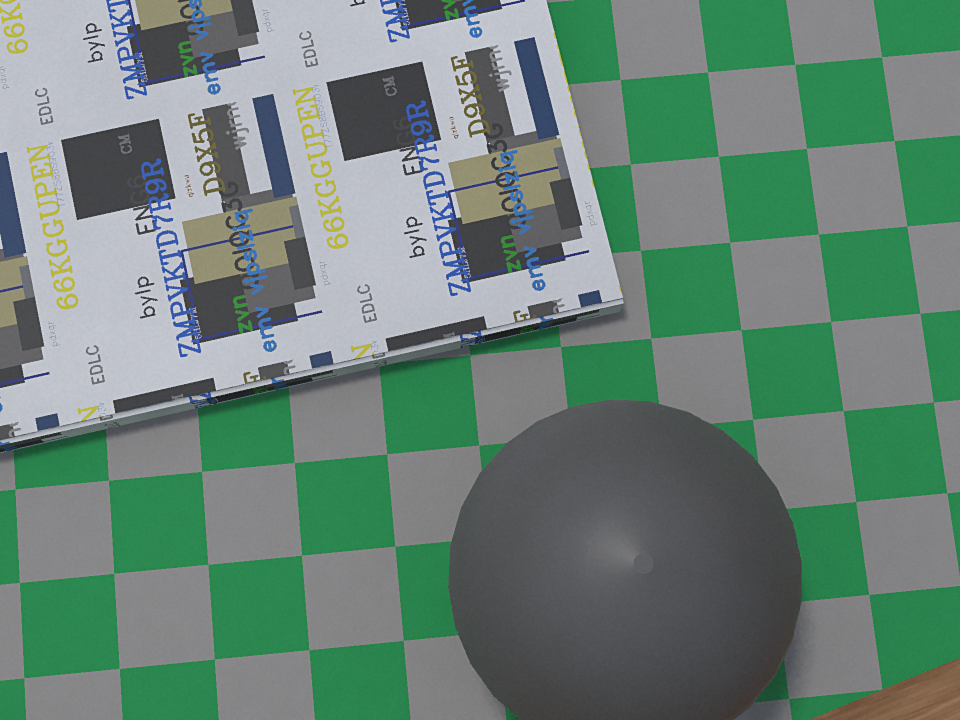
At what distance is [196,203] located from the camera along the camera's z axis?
35.6cm

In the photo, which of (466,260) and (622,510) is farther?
(466,260)

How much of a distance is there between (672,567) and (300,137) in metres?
0.13

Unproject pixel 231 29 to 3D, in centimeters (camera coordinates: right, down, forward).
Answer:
(-5.4, -7.1, 36.3)

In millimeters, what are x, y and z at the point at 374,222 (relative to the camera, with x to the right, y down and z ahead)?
(-22, -29, 356)

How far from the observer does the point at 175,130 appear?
359 mm

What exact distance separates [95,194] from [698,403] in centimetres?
13.5

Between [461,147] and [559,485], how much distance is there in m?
0.10

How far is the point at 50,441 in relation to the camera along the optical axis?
1.164 feet

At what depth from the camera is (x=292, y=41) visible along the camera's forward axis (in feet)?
1.19

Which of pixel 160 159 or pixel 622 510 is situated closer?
pixel 622 510

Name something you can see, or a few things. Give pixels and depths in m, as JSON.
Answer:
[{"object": "ball", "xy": [625, 569], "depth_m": 0.286}]

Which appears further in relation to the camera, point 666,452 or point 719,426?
point 719,426

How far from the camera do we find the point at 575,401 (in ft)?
1.18

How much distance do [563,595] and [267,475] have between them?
9.0 centimetres

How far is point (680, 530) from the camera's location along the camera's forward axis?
288mm

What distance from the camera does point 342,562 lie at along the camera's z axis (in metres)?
0.35

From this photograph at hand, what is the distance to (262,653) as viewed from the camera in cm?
34.8
